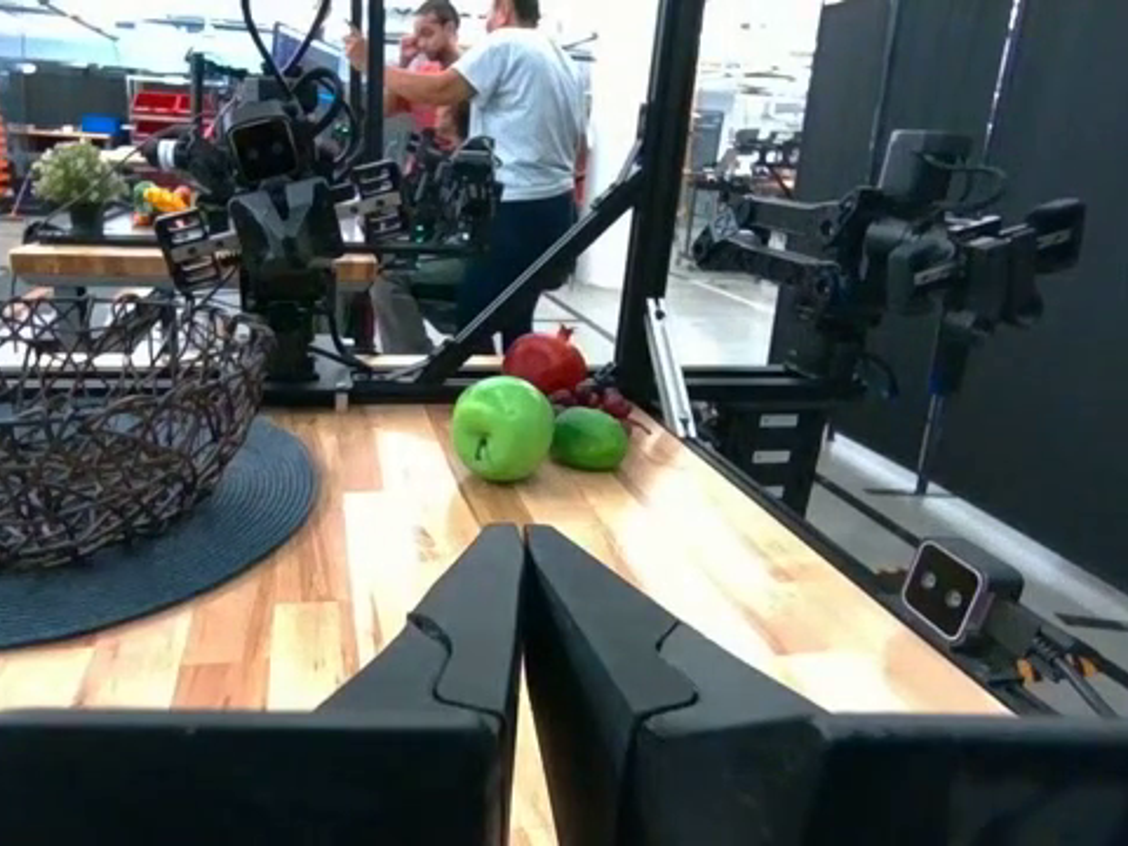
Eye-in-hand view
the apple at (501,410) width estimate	0.077 meters
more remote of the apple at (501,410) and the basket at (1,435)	The apple
